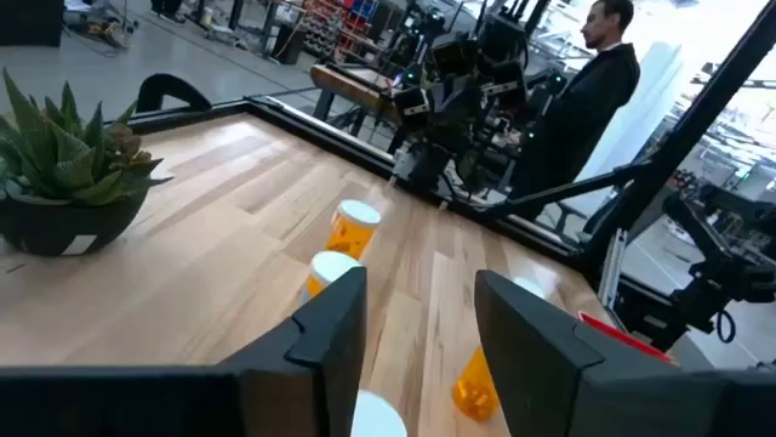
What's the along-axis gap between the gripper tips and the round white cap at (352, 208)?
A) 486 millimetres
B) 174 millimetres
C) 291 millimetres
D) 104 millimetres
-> C)
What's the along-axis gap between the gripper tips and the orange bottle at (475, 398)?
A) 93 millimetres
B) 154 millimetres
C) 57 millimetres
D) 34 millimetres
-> B)
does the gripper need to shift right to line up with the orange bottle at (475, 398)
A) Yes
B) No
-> A)
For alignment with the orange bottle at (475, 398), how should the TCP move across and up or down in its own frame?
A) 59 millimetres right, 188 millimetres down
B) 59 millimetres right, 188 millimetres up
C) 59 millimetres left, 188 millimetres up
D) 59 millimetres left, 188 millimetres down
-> A)
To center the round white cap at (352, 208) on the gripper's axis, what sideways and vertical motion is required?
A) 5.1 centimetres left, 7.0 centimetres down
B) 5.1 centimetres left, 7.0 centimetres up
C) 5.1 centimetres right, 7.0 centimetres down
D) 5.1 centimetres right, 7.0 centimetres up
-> A)
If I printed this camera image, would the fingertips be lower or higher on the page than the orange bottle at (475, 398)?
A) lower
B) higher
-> B)
